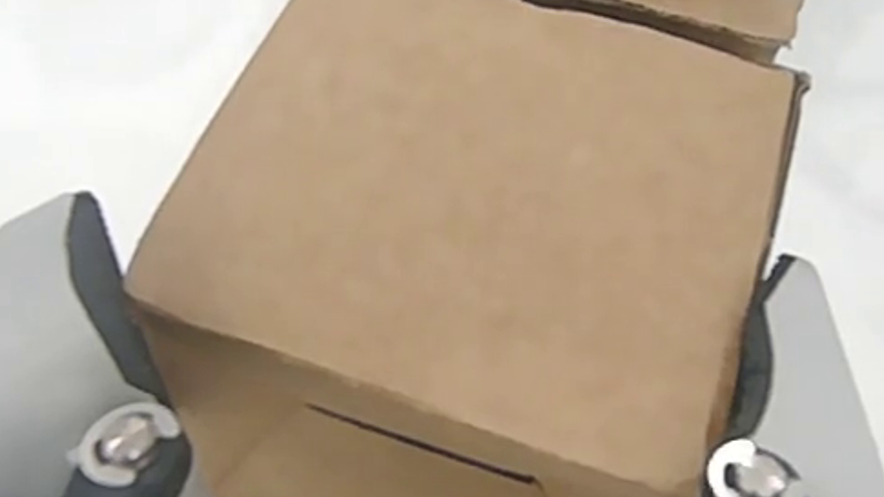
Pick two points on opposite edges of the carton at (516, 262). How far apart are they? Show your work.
Actual size ≈ 7.9 cm
Opposite edges: (184, 164), (743, 330)
Size in the image = √((743 - 184)² + (330 - 164)²) = 583 px
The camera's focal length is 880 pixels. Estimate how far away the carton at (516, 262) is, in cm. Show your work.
Distance from the camera = focal length · actual size / size in the image = 880 · 7.9 / 583 = 11.9 cm
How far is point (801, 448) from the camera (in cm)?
9.6
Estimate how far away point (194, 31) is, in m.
0.241
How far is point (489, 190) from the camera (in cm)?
12.1
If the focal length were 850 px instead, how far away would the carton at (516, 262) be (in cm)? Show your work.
Distance from the camera = focal length · actual size / size in the image = 850 · 7.9 / 583 = 11.5 cm
